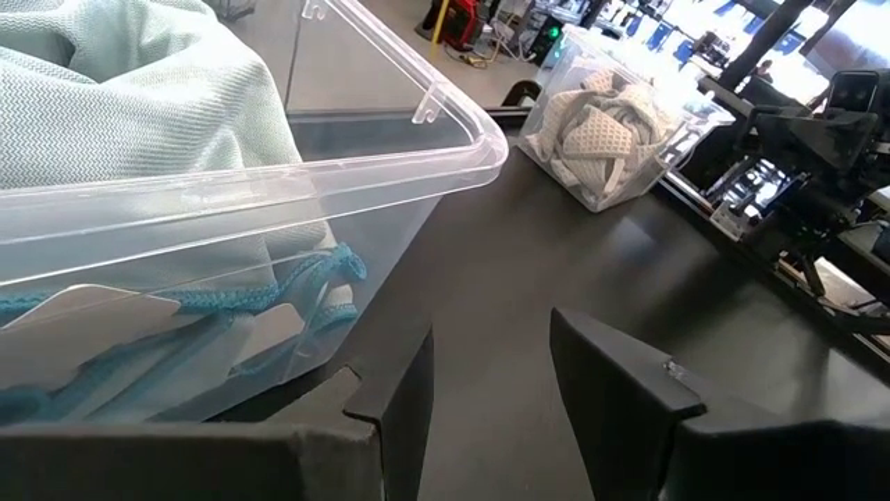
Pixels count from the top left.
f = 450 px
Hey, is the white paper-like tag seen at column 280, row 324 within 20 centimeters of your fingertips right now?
Yes
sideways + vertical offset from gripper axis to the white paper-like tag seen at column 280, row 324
7.5 centimeters left / 2.9 centimeters down
